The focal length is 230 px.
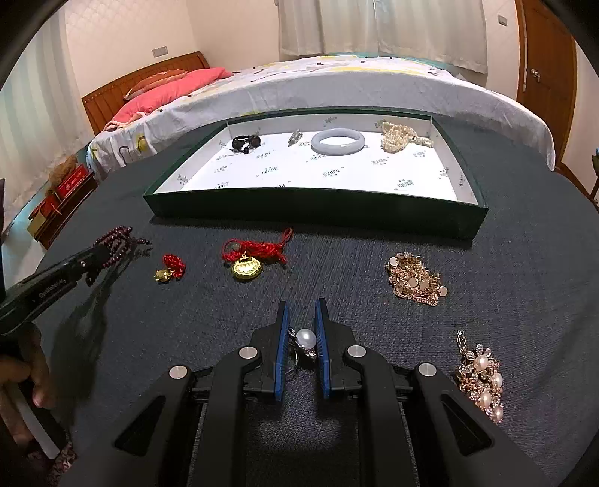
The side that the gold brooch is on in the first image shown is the right.
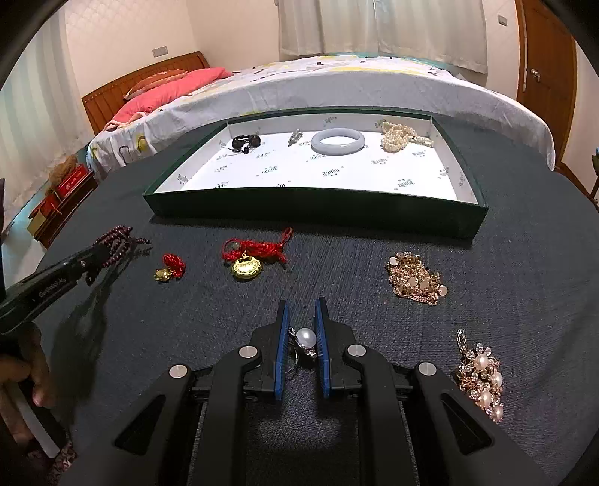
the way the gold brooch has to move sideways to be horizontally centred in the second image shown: left.
